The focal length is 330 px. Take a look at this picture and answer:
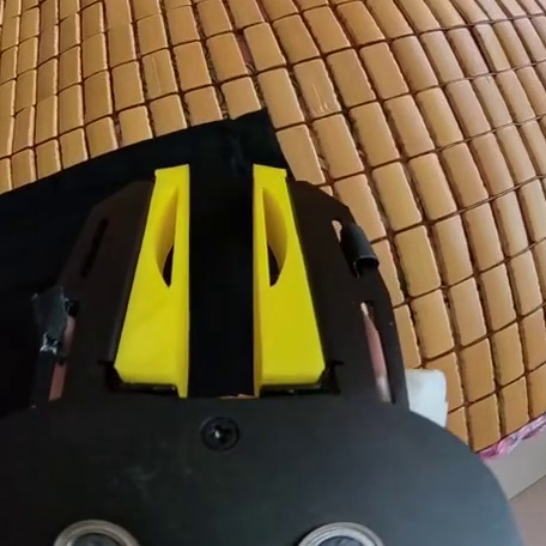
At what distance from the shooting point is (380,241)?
214mm

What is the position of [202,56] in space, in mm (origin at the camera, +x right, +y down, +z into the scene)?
(-50, -158, 208)

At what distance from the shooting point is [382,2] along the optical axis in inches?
8.01

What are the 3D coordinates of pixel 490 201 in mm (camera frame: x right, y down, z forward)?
(157, -40, 214)

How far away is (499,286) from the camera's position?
0.710 feet

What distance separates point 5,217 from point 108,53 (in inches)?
6.44

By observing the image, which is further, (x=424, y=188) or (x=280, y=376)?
(x=424, y=188)

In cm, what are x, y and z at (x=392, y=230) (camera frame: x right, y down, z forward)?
(7.8, -2.5, 21.5)

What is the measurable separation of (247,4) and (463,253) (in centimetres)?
25.0

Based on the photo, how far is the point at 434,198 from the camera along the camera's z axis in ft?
0.695

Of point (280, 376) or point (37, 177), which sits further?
point (37, 177)

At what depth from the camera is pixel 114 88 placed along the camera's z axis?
20.9 centimetres

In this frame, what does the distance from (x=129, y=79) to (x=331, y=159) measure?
16.5 cm

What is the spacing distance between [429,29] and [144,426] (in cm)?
29.8

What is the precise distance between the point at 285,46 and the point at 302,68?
0.024m

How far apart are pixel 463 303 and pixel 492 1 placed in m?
0.261

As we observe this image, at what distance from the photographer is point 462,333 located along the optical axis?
21.8 centimetres

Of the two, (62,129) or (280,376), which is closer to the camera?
(280,376)

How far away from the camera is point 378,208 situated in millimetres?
214

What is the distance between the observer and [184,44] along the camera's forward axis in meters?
0.207

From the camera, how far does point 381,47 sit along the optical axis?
0.673 feet
